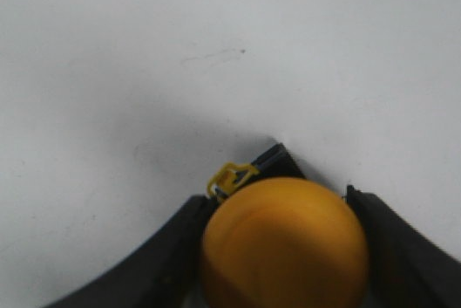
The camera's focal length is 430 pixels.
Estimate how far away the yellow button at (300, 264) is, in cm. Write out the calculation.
Actual size ~ 3.8 cm
Opposite edges: (200, 264), (368, 264)
Size in the image = 368 - 200 = 168 px
Distance from the camera = focal length * actual size / size in the image = 430 * 3.8 / 168 = 9.7 cm
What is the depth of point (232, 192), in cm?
13.6
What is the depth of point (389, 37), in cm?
17.7
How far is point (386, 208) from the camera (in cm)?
11.1
